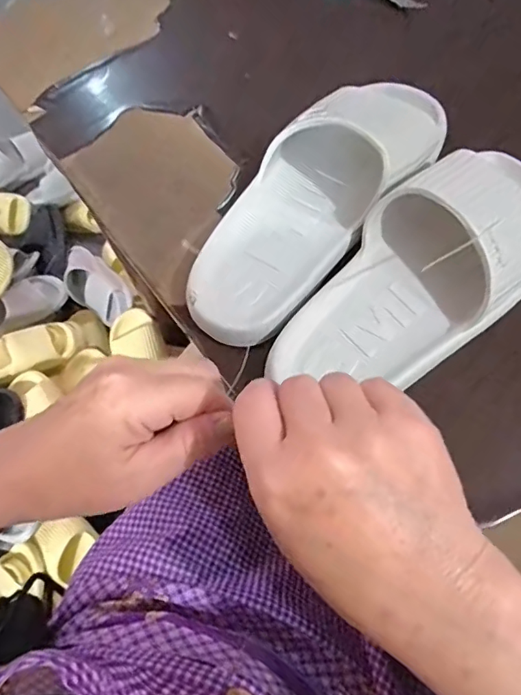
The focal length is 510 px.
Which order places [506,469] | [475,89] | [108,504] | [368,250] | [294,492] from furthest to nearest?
[475,89], [368,250], [506,469], [108,504], [294,492]

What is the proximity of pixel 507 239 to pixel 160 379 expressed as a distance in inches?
9.46

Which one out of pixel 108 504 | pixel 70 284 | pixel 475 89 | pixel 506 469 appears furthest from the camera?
pixel 70 284

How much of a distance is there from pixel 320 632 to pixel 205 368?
31.3cm

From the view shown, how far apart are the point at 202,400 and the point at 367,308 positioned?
15.9 centimetres

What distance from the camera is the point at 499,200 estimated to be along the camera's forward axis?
340 millimetres

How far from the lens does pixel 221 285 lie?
1.201 ft

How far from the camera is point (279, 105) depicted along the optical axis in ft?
1.499

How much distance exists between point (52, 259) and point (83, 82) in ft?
2.748

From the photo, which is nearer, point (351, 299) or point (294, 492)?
point (294, 492)

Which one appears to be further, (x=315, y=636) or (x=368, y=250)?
(x=315, y=636)

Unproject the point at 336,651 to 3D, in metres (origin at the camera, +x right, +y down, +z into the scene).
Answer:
(0.067, 0.265, 0.448)

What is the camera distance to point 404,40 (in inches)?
18.39

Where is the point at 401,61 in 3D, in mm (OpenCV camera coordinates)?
(126, -256, 459)

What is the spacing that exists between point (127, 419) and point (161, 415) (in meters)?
0.016

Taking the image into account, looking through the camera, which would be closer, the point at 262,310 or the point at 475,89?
the point at 262,310

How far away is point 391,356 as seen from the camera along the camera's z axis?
34.7cm

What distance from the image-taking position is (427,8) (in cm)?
47.7

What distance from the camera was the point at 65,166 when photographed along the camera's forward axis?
45.3 cm

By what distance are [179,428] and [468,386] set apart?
0.214 metres

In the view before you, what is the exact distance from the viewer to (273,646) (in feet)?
1.498

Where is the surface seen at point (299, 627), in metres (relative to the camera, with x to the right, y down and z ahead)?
(0.034, 0.246, 0.451)

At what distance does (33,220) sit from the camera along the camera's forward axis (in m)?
1.297
